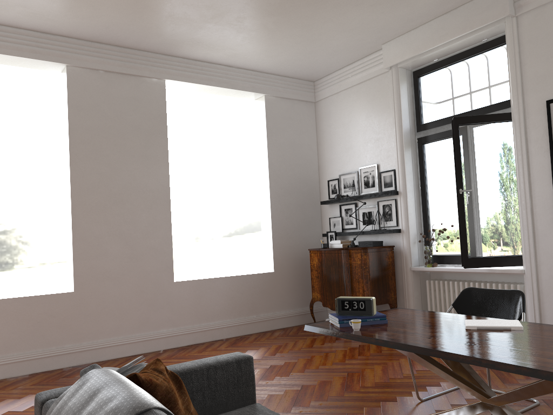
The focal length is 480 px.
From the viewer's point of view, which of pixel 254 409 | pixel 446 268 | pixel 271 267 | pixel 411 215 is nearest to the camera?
pixel 254 409

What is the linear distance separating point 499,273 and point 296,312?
314cm

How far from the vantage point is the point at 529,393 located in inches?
98.0

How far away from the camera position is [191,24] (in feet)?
18.8

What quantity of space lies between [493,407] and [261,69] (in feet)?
19.4

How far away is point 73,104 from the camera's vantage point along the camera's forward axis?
5.92m

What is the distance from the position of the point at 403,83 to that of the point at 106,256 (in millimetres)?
4596

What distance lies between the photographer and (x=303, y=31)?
609 centimetres

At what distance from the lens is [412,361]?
5093mm

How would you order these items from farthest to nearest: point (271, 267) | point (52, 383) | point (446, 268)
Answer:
point (271, 267), point (446, 268), point (52, 383)

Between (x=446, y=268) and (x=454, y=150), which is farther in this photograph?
(x=446, y=268)

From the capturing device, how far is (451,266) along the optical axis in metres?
6.18

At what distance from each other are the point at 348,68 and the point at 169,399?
20.1ft

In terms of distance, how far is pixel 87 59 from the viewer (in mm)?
5997

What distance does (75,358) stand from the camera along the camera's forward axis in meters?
5.72

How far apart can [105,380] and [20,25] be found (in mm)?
5020

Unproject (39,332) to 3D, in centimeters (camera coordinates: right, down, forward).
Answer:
(-274, 132, 553)

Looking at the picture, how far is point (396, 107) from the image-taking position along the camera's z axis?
6.61 meters

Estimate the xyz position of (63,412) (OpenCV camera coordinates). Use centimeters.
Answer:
(-92, 84, 207)

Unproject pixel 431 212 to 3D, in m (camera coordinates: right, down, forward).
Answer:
(2.12, -0.08, 6.53)

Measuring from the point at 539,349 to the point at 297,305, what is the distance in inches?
211

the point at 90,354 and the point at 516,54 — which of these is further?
the point at 90,354

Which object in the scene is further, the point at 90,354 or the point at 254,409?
the point at 90,354
